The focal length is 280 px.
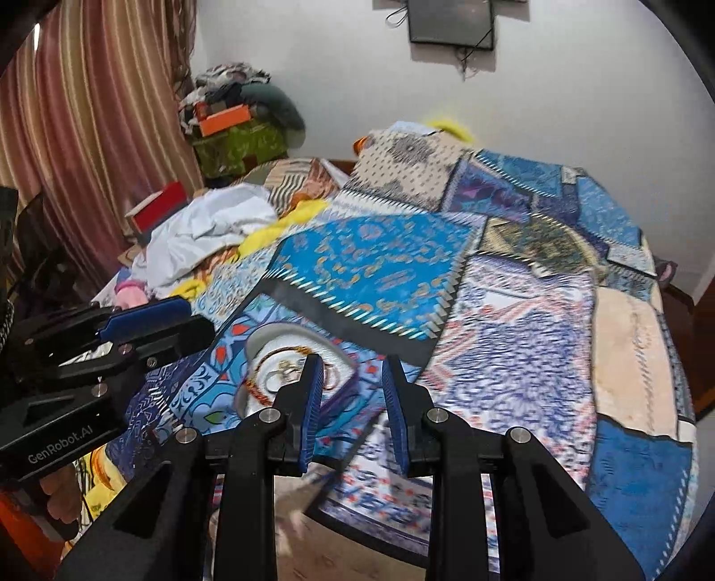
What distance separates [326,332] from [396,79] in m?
1.42

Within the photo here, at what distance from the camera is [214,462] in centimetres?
6.0

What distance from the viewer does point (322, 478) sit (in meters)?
0.14

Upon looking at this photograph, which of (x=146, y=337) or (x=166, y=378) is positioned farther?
(x=166, y=378)

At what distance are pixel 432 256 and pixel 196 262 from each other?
577 mm

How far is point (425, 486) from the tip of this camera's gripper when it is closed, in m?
0.09

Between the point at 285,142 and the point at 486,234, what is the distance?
1.68 m

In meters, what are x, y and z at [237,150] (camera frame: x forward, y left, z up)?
(1.278, 0.612, 0.799)

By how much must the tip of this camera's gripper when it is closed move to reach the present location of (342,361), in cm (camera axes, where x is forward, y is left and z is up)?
(8.6, 0.6, -1.6)

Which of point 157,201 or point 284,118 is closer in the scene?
point 157,201

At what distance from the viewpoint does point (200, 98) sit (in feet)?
3.98

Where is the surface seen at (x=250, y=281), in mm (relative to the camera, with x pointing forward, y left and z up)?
(342, 127, 18)

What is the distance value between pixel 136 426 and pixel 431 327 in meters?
0.33

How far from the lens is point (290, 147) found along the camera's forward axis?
5.436 ft

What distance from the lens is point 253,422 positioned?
7.3 centimetres

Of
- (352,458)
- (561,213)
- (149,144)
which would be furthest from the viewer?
(149,144)

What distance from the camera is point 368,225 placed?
368mm

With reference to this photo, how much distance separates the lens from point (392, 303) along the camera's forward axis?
287 mm

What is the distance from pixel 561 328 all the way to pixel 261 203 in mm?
911

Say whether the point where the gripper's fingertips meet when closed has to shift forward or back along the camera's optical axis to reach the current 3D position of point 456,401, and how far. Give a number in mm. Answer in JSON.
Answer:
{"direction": "forward", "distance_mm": 39}

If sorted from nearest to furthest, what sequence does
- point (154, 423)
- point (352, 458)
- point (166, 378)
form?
point (352, 458) < point (154, 423) < point (166, 378)

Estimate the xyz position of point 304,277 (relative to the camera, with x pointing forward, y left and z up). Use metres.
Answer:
(0.305, 0.050, 0.021)

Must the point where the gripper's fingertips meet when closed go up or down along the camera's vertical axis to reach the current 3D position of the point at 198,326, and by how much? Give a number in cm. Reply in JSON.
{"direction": "up", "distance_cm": 2.2}

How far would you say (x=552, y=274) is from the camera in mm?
283

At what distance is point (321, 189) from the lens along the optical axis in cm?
95.1

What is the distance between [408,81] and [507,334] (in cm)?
141.1

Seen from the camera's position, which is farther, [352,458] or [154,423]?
[154,423]
